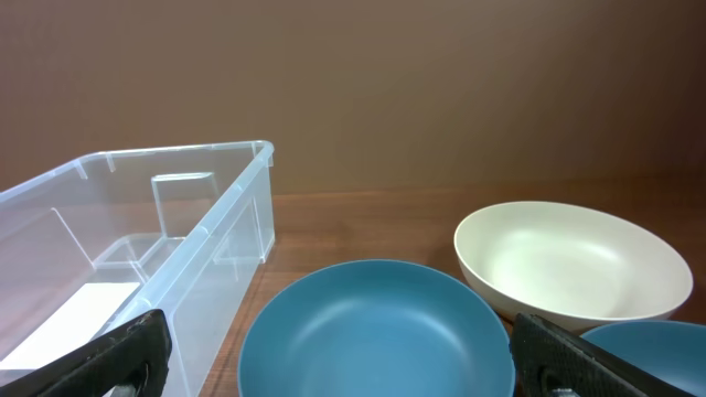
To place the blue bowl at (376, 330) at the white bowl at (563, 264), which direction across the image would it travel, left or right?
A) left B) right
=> B) right
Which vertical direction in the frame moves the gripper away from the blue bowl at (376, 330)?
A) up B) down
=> A) up
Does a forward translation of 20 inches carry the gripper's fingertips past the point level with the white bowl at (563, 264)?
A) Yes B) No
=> A) Yes
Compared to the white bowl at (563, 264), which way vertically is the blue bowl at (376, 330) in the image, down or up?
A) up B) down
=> B) down
